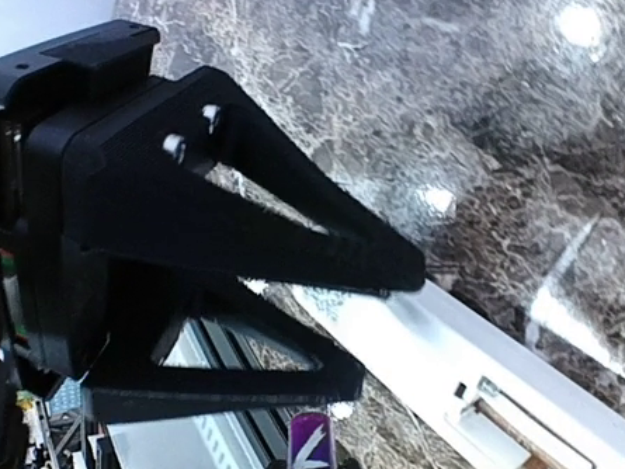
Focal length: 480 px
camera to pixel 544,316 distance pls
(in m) 0.135 m
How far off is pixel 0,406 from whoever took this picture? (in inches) 2.6 in
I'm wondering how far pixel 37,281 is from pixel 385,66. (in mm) 148 mm
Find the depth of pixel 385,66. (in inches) 7.2 in
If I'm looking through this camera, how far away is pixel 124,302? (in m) 0.135 m
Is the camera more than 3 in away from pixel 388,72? yes
